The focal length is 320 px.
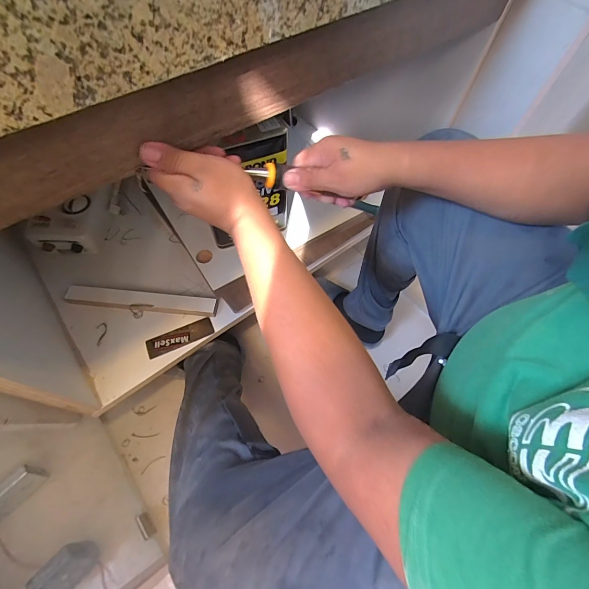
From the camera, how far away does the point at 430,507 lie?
174 mm

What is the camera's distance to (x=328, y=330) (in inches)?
10.94

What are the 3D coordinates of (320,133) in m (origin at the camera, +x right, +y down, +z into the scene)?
(0.078, -0.477, 0.932)

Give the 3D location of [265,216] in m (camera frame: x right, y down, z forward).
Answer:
(-0.030, -0.078, 0.317)

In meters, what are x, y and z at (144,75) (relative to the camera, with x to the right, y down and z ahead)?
(-0.105, -0.153, 0.221)

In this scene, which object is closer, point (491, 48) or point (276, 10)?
point (276, 10)

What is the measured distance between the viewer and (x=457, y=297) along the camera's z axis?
0.419 meters

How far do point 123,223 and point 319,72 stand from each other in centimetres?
61.3

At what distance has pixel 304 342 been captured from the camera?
0.893 ft

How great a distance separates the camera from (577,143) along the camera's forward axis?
0.322 m

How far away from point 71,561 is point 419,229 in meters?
0.765

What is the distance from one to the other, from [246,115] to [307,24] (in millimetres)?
99

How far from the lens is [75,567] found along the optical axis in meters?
0.533

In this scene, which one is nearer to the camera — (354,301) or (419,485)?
(419,485)

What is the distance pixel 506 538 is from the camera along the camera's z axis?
146 millimetres

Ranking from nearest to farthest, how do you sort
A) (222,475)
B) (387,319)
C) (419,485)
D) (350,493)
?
(419,485) < (350,493) < (222,475) < (387,319)

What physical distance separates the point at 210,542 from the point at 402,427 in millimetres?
242

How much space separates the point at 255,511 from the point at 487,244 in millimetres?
419

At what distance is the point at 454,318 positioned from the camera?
0.422 meters

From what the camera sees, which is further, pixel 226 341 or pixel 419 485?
pixel 226 341

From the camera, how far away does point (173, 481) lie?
0.431m

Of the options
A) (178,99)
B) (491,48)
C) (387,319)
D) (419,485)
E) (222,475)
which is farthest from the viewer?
(387,319)

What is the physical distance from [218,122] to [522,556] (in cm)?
38.2
